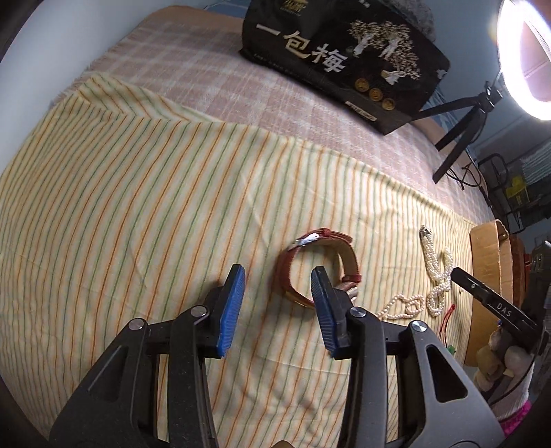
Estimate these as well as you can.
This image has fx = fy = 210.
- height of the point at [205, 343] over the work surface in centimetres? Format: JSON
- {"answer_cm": 6.2}
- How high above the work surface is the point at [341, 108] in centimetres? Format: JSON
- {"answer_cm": 0.0}
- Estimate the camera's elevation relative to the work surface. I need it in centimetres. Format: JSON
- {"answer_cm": 14.0}
